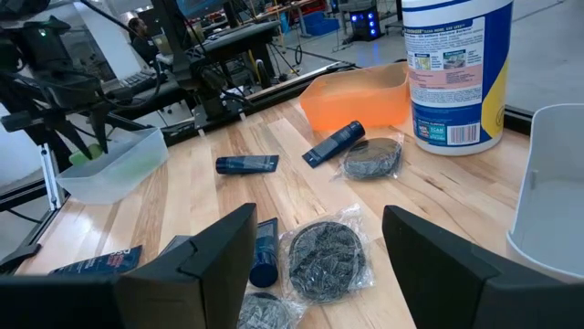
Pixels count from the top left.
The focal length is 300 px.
Would you say the dark navy tube located at [351, 132] is less than 85 centimeters from the gripper's fingertips?
A) No
B) Yes
B
